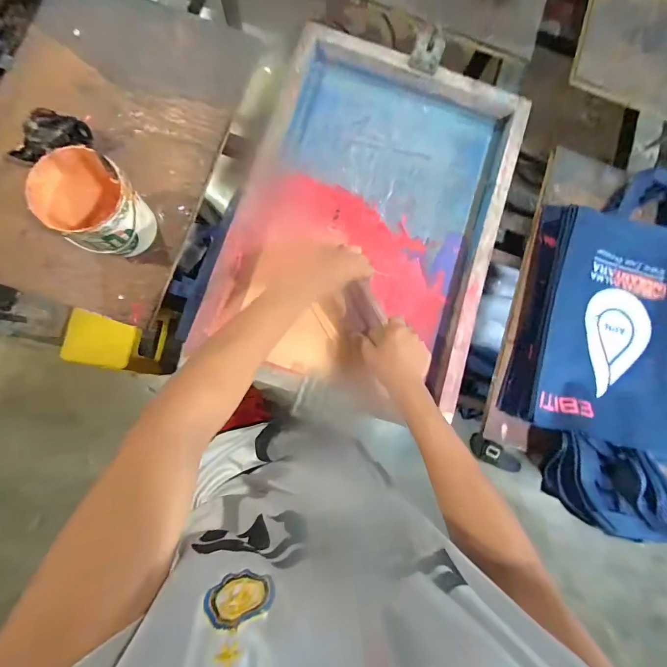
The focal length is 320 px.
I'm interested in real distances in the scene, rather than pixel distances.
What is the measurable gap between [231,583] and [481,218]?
0.65m

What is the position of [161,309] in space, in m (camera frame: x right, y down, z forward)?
(-0.306, -0.043, 0.576)

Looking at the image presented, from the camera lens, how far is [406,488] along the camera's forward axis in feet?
1.61

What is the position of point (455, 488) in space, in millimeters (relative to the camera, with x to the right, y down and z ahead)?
(147, 186, 388)

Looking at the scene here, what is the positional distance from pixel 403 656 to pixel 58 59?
97.8cm

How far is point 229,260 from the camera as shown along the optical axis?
0.56 meters

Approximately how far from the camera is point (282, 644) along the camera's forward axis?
0.17 m

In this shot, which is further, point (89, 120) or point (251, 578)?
point (89, 120)

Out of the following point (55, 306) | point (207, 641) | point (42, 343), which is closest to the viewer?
point (207, 641)

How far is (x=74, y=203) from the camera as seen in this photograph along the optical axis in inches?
21.52

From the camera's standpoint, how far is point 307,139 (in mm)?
614

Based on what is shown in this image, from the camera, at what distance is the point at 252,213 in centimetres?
56.6

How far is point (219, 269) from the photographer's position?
55.6 centimetres

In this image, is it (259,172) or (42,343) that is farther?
(42,343)

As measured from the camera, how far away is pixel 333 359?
22.53 inches

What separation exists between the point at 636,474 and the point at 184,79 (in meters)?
1.07

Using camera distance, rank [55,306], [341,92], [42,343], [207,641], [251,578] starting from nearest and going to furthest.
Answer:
[207,641] → [251,578] → [55,306] → [341,92] → [42,343]

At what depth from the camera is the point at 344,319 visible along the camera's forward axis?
53.3cm

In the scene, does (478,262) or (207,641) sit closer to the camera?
(207,641)

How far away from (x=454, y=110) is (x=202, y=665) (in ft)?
2.82

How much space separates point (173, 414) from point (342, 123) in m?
0.62

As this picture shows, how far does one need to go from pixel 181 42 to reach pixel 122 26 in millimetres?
102

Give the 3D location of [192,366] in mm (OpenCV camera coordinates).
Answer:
(-140, 32, 322)
